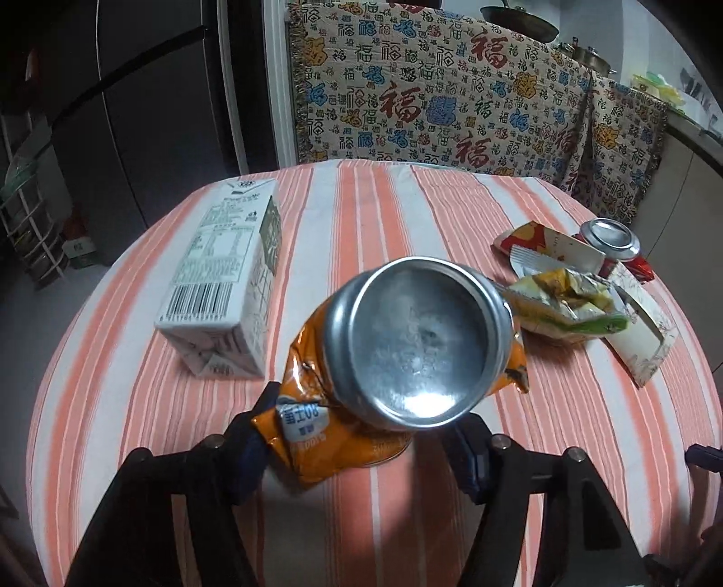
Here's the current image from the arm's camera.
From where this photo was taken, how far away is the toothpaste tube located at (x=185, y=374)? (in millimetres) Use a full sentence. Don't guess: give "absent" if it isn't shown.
absent
At which pixel can you see a striped table, and how far away, in millimetres? Don't guess: give "absent" if it isn't shown.
(x=361, y=202), 240mm
